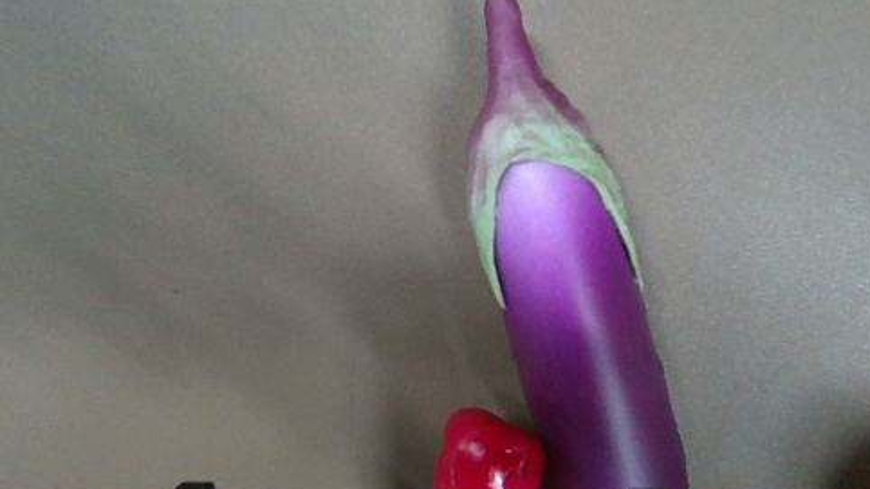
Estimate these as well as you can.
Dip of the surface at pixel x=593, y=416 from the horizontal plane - 14 deg
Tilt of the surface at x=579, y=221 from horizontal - 25 deg
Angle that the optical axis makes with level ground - 78 deg
